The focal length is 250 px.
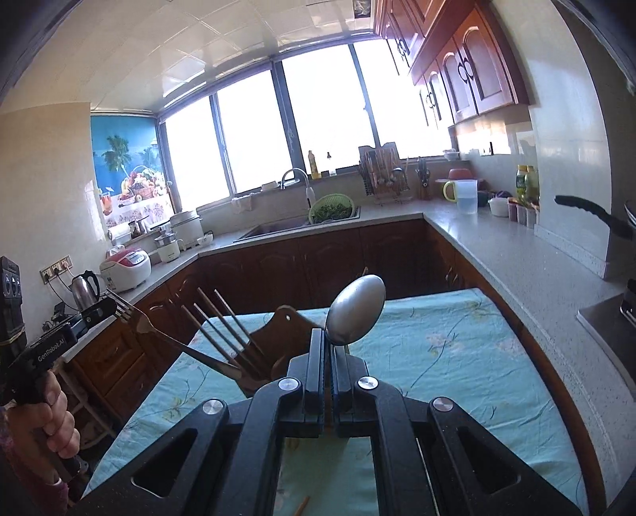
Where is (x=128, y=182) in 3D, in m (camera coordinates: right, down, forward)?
(-1.597, -0.737, 1.435)

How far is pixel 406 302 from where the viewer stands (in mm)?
558

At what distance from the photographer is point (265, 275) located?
1.467 m

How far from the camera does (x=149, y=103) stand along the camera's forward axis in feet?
4.567

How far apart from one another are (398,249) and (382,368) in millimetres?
996

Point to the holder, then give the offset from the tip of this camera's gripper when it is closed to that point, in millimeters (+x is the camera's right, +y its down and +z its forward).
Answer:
[275,349], offset (-66, 70, 188)

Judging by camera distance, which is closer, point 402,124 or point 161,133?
point 402,124

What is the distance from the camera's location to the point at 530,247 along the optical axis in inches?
21.45

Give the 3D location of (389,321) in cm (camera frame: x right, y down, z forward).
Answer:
(14.4, 10.8, 50.8)

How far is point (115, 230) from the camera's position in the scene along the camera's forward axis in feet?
4.079

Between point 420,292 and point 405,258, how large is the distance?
239mm

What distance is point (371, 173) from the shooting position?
58.13 inches

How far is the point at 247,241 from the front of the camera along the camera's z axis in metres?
1.406

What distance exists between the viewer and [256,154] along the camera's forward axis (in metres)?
1.846

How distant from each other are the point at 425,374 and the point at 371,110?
189.0cm

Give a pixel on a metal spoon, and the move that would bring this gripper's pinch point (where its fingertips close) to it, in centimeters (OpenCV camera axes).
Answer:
[356, 310], offset (1.3, -2.0, -2.7)

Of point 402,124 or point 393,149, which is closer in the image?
point 393,149

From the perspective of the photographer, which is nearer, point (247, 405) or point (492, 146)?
point (247, 405)

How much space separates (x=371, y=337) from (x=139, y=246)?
1.782 m

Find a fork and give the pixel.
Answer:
(167, 337)
